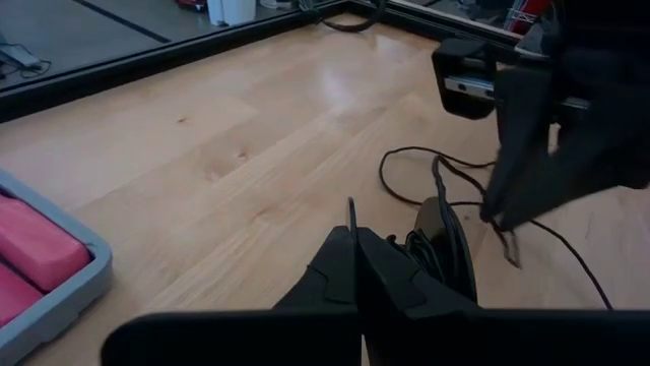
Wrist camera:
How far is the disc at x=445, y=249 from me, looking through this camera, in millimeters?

~119 mm

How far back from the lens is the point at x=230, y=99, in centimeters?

~32.2 cm

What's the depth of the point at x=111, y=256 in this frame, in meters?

~0.158 m

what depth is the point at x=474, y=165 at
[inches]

~11.3 in

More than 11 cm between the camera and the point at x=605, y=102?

yes

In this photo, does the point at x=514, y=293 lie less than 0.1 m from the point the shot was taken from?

no

